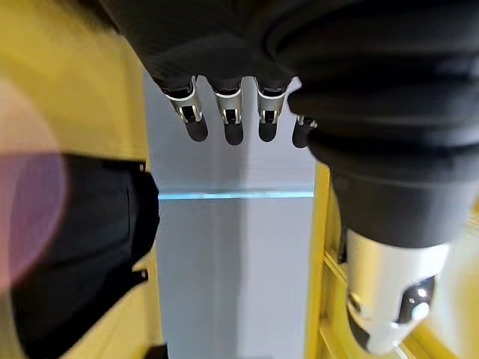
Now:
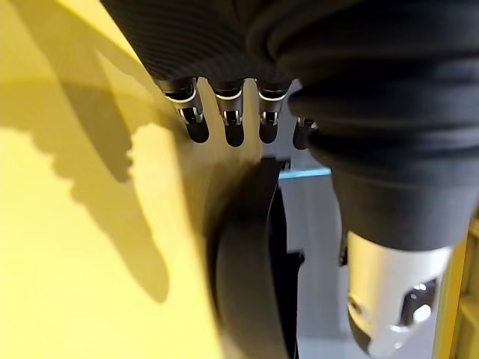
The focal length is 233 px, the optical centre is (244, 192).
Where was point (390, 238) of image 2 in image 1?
on the gripper
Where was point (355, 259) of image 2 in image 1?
on the gripper
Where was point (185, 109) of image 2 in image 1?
on the gripper
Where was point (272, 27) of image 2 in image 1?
on the gripper
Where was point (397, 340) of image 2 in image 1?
on the gripper
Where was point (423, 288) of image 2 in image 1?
on the gripper
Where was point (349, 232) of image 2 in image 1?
on the gripper
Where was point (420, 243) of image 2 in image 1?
on the gripper
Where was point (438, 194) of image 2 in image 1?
on the gripper
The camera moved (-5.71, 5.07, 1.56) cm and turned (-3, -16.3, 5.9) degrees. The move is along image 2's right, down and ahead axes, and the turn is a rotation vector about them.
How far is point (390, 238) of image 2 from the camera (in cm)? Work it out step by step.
Match in image 1: it moves with the camera, so can't triangulate
Estimated depth ≈ 6.1 cm
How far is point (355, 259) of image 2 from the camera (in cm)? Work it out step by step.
Match in image 1: it moves with the camera, so can't triangulate
Estimated depth ≈ 7.2 cm
